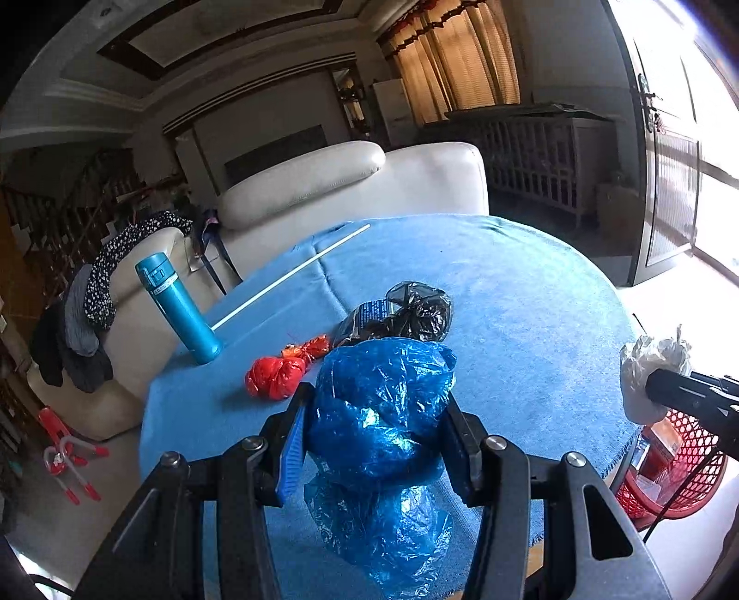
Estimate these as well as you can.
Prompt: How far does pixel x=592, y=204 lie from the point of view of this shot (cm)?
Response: I'd estimate 135.7 centimeters.

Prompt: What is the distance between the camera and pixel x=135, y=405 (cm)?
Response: About 96.1 centimeters.

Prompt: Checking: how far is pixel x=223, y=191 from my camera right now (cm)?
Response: I'd say 368.0 centimeters.

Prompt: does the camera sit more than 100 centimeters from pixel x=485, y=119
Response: Yes

